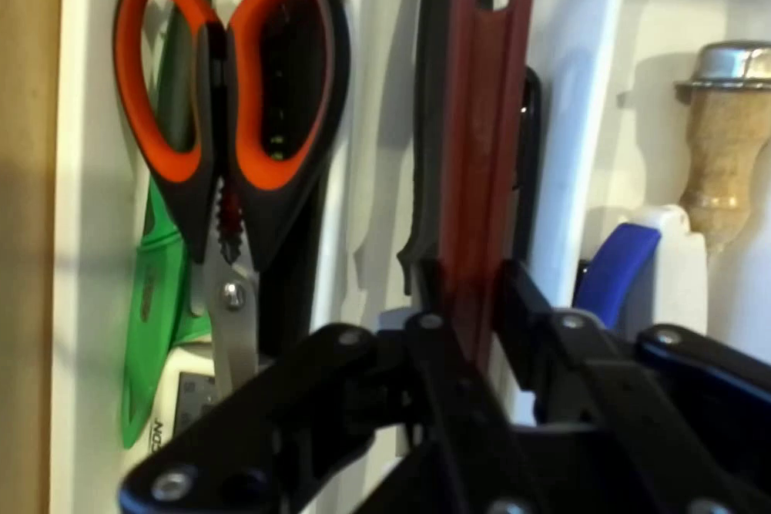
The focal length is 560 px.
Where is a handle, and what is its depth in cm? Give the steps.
Position in the image: (732, 114)
Endpoints: (712, 252), (736, 90)
Size in the image = √((736 - 712)² + (252 - 90)²) = 164 px
Real size ≈ 6.5 cm
Distance from the camera = focal length × real size / size in the image = 560 × 6.5 / 164 = 22.2 cm
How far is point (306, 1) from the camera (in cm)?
18.9
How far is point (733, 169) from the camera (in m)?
0.224
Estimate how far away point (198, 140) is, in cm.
21.1
